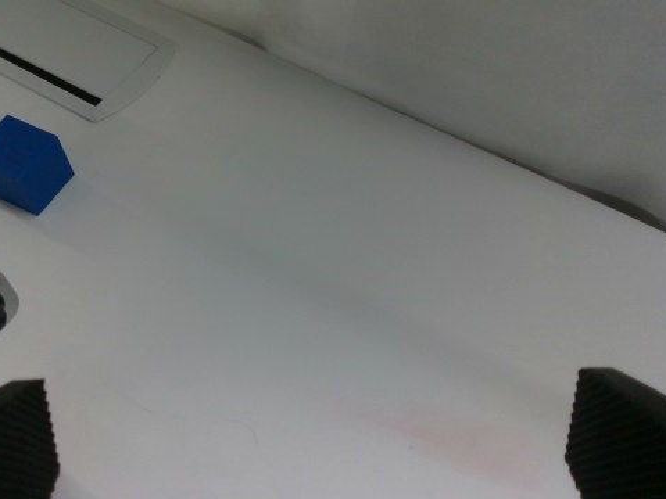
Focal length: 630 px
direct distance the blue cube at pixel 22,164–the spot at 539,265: 42.1cm.
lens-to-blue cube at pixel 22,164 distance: 47.0cm.
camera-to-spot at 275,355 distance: 46.8cm.
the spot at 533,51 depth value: 50.4cm.
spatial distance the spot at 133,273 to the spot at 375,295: 19.3cm.
